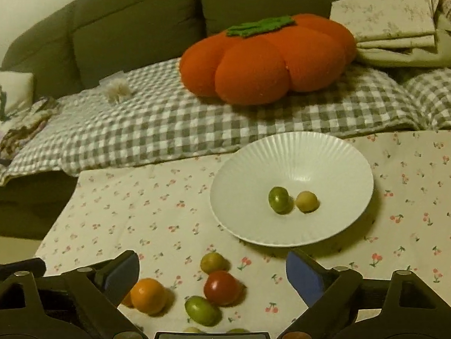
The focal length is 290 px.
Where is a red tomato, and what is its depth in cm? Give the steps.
Position in the image: (222, 288)
Edge pixels: (207, 279), (238, 298)
Apparent span = √((238 − 207)² + (298 − 279)²) = 36 px
Physical span ≈ 3.9 cm
Depth = focal length × physical span ÷ apparent span = 290 × 3.9 ÷ 36 = 31.4 cm
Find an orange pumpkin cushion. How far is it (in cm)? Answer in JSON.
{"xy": [252, 63], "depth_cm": 43.8}
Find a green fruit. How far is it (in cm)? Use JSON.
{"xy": [198, 307], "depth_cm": 27.8}
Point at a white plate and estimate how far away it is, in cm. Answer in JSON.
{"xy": [323, 164], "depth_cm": 38.9}
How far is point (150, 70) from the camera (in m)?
0.881
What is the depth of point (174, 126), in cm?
53.5
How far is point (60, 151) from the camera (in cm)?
64.0
